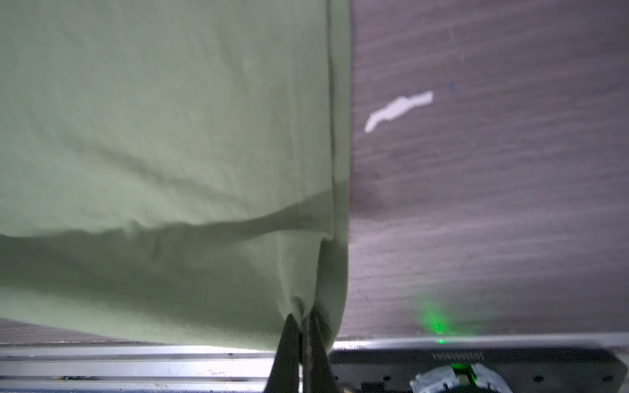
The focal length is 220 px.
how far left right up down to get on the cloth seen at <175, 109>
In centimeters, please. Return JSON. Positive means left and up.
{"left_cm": 6.3, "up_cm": 7.4}
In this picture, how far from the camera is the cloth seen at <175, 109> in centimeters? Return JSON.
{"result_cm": 11.1}
